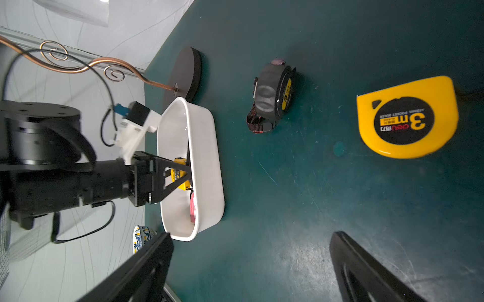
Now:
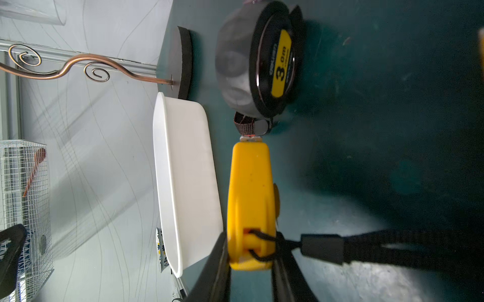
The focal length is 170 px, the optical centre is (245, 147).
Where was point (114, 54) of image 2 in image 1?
[104, 53]
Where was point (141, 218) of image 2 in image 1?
[114, 219]
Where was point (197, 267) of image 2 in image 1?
[188, 250]
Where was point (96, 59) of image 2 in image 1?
[119, 62]
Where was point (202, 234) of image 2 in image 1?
[212, 205]
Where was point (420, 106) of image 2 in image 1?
[344, 119]
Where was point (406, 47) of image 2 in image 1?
[339, 95]
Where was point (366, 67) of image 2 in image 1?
[324, 100]
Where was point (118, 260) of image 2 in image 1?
[84, 264]
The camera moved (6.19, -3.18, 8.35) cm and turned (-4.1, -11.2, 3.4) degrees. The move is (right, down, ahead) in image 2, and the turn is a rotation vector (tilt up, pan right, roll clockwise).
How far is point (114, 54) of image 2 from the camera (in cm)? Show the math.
Match in image 1: (104, 53)
Lens distortion: small, but non-square pixels can throw off triangulation
Depth ~ 61.2 cm
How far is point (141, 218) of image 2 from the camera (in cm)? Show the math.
Match in image 1: (114, 219)
Lens distortion: small, but non-square pixels can throw off triangulation
Depth ~ 67.1 cm
